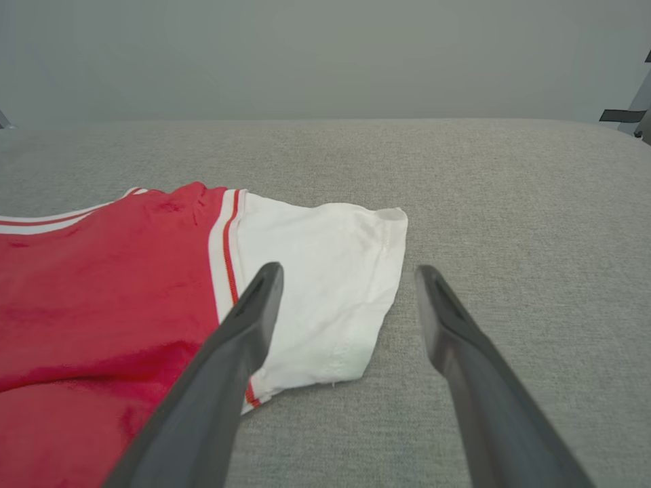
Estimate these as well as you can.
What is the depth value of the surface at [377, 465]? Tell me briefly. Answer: The scene depth at the surface at [377, 465] is 14 centimeters.
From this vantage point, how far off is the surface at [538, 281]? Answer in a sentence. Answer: Measured from the camera, the surface at [538, 281] is 19 centimeters away.
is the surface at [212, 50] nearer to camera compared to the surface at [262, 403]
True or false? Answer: False
